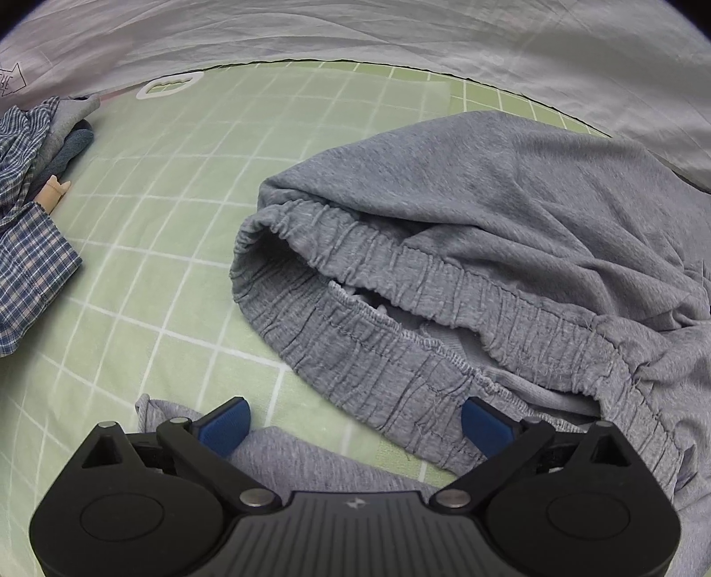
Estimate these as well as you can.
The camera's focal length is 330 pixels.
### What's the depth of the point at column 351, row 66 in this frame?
269 mm

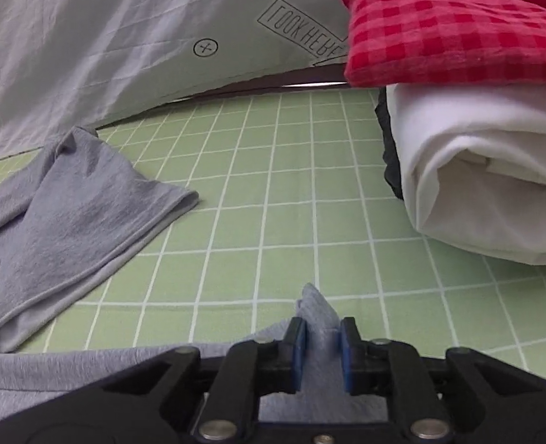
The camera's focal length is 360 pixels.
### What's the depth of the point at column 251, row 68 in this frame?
423 mm

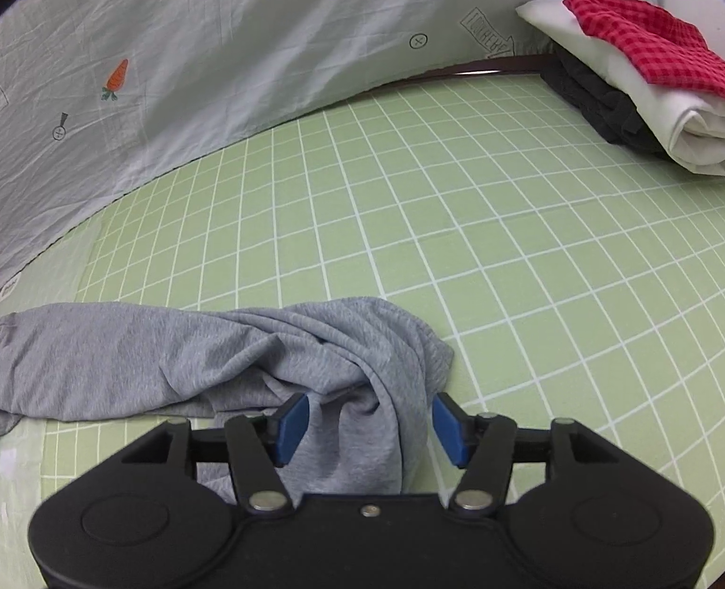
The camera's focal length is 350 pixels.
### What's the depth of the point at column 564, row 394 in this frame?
184 mm

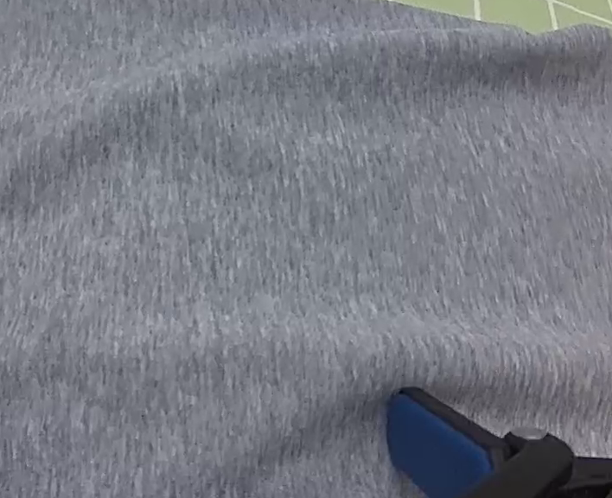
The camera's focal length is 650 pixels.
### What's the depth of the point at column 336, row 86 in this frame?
195 mm

